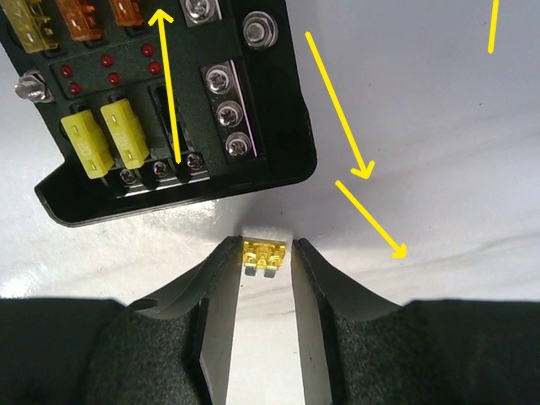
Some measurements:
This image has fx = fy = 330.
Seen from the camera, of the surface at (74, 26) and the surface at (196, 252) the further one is the surface at (196, 252).
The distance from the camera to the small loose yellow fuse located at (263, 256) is 14.8 cm.
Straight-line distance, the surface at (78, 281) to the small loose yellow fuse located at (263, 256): 9.3 cm.
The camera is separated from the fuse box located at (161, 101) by 9.8 cm.
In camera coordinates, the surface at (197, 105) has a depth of 9.6 cm.
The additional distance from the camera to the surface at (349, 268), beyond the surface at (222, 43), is 6.8 cm.
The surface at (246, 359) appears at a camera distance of 18.9 cm.
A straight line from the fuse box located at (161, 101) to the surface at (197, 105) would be 1.1 cm long.
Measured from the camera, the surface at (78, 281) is 16.0 cm away.
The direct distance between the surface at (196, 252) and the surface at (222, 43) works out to 9.3 cm.
